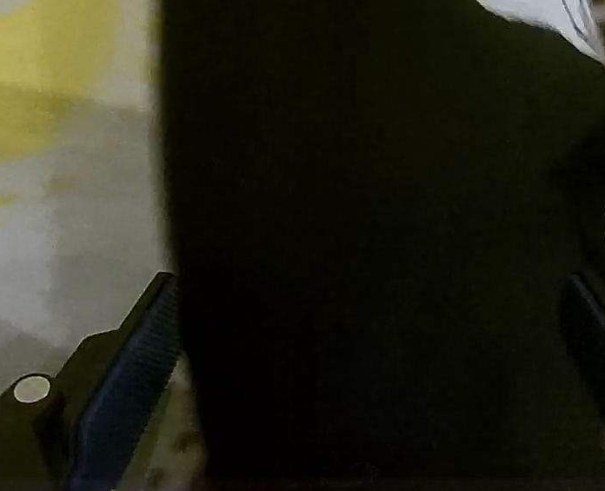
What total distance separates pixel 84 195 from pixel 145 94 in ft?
0.10

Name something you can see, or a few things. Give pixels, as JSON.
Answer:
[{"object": "black pants", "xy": [372, 120]}]

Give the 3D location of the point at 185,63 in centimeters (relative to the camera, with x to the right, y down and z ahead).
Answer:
(-3.1, -4.5, 12.9)

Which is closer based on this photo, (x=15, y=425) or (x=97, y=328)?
(x=15, y=425)

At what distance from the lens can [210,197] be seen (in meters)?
0.13

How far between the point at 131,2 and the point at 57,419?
0.10 metres

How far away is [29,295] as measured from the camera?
0.10 m

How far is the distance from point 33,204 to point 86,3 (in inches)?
2.01

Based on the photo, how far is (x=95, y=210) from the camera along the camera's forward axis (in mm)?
114

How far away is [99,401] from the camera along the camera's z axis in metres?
0.08

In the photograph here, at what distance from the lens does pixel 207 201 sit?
12.8 centimetres

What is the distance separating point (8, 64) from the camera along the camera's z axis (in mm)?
98

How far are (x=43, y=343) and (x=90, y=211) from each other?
3.1cm

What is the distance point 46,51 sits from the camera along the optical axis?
0.344ft

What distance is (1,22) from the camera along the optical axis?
3.78 inches

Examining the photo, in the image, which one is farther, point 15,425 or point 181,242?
point 181,242

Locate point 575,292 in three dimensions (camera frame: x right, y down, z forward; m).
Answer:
(0.054, 0.011, 0.098)
